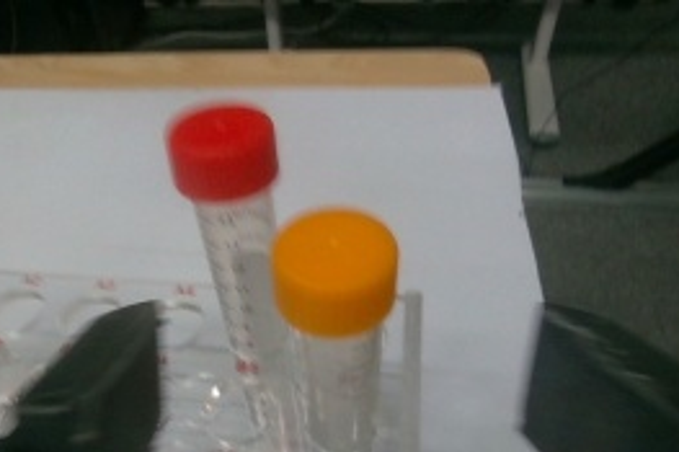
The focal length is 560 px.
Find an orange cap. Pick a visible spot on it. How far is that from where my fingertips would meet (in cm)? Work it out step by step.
Where the fingertips would meet: at (332, 341), depth ~ 11.2 cm
Orange cap: at (336, 251), depth ~ 9.1 cm
Forward = object depth - fingertip depth = 9.1 - 11.2 = -2.1 cm
Right of the fingertips ~ -0.1 cm
Down from the fingertips ~ -1.6 cm
Total distance = sqrt(forward**2 + right**2 + down**2) = sqrt((-2.1)**2 + (-0.1)**2 + (-1.6)**2) = 2.6 cm
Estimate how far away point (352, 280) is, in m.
0.087
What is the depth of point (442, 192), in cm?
28.8
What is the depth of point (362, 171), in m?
0.306
